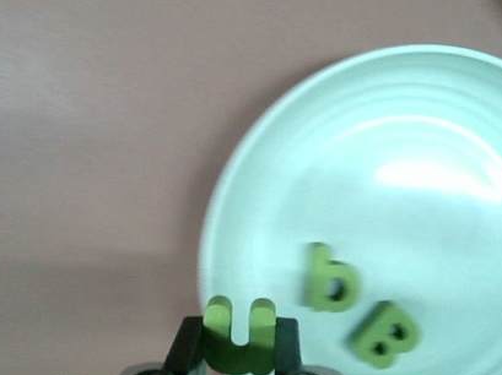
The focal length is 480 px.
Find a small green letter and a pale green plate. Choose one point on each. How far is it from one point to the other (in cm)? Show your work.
Small green letter: at (332, 292), depth ≈ 23.2 cm
Pale green plate: at (446, 175), depth ≈ 23.5 cm
Gap across the image ≈ 8.1 cm
Depth gap = 23.5 - 23.2 = 0.3 cm
Straight-line distance = √(gap across the image² + depth gap²) = √(8.1² + 0.3²) = 8.1 cm
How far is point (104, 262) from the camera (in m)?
0.227
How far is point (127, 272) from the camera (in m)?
0.229
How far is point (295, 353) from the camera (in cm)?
13.7
